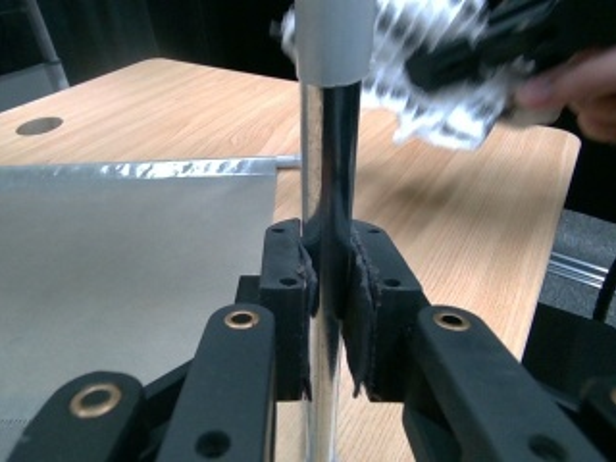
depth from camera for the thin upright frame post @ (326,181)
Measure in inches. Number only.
3.3
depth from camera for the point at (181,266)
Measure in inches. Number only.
10.8
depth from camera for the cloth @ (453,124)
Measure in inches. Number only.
10.1
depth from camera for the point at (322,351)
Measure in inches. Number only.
4.0
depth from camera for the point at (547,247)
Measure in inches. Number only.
11.3
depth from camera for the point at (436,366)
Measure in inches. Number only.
2.6
